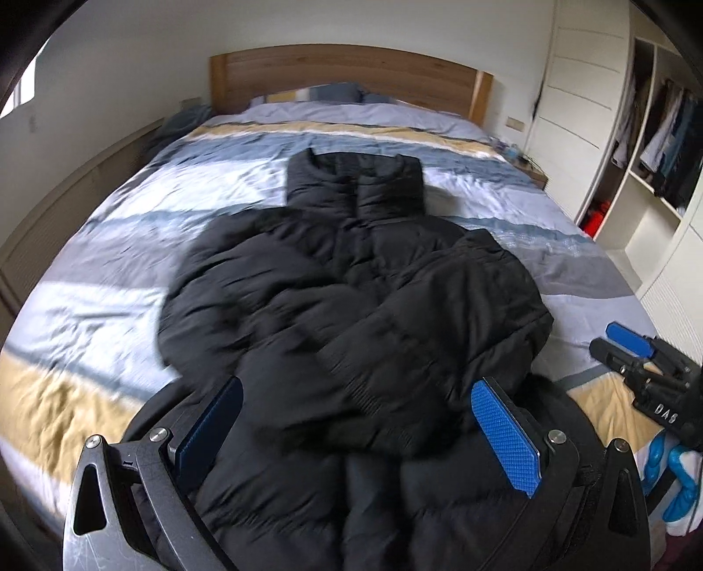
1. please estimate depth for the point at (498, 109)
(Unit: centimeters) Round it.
144 centimeters
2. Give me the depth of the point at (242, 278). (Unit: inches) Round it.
11 inches
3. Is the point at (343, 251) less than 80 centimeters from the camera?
yes
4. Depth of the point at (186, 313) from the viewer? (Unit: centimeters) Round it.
24 centimeters
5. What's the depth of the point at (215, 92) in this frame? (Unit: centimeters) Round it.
121 centimeters
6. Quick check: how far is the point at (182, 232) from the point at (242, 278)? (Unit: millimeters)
333 millimeters
